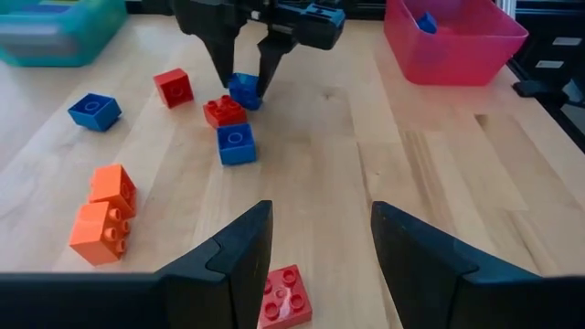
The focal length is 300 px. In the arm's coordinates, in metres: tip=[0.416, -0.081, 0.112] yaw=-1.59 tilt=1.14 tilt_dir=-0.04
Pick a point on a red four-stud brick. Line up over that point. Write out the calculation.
Red four-stud brick: pixel (284, 297)
Going straight down, the gripper lands at: (305, 311)
Offset right in the picture ≈ -0.013 m
Offset up in the picture ≈ 0.009 m
Picture right, in the arm's axes = (cos(yaw), sin(yaw)) = (cos(-1.59), sin(-1.59)) = (-0.019, -1.000)
Picture up, in the arm's axes = (-sin(yaw), cos(yaw)) = (1.000, -0.019)
Move = offset right · picture right + offset up · picture up = -0.013 · (-0.019, -1.000) + 0.009 · (1.000, -0.019) = (0.009, 0.013) m
Target = tip + move = (0.416, -0.081) + (0.009, 0.013) = (0.425, -0.068) m
Distance to move = √(0.009² + 0.013²) = 0.016 m
Lined up already (within 0.02 m)? 0.016 < 0.02, so yes
